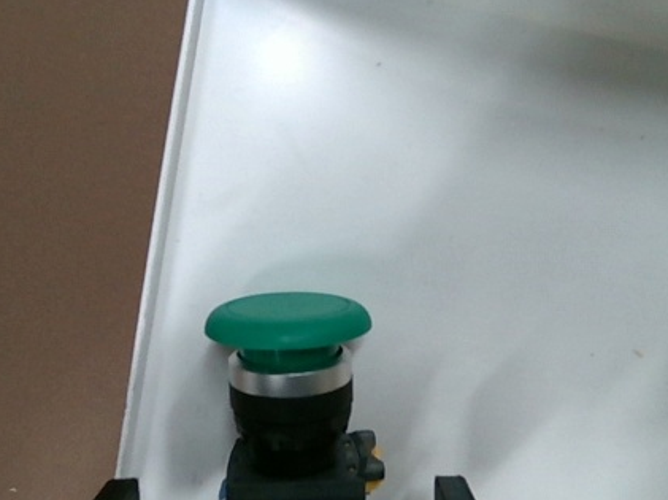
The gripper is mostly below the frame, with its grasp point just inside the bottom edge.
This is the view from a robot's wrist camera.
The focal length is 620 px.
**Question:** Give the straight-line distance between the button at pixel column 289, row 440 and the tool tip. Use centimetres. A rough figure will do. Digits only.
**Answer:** 4

